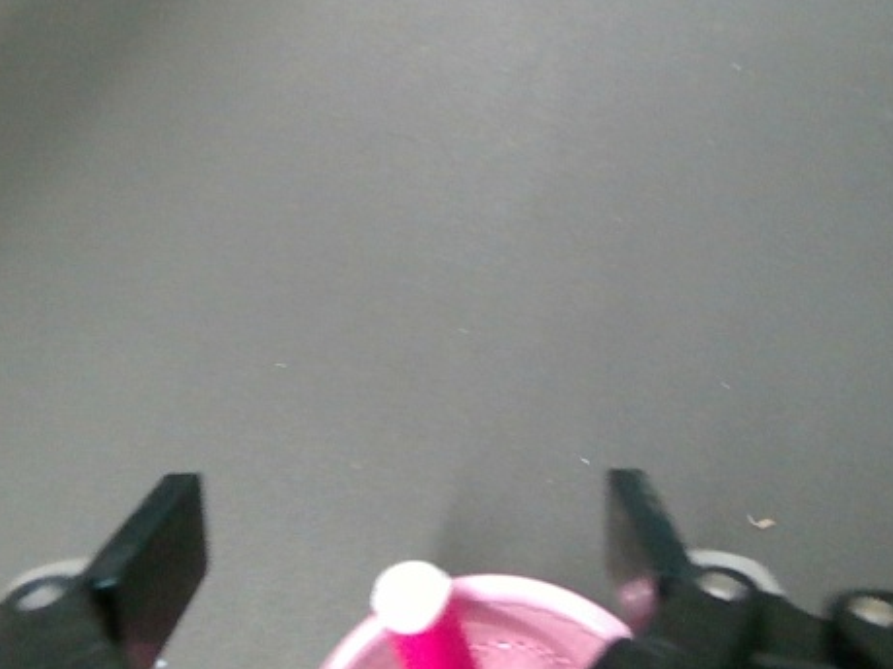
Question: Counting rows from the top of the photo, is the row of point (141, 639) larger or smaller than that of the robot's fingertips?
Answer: larger

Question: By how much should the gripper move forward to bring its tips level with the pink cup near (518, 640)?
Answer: 16 mm

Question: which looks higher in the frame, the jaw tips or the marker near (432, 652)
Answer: the jaw tips

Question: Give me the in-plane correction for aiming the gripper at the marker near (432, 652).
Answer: right by 6 mm / down by 24 mm

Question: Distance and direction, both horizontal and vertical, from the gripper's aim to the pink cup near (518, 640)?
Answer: right by 26 mm / down by 37 mm

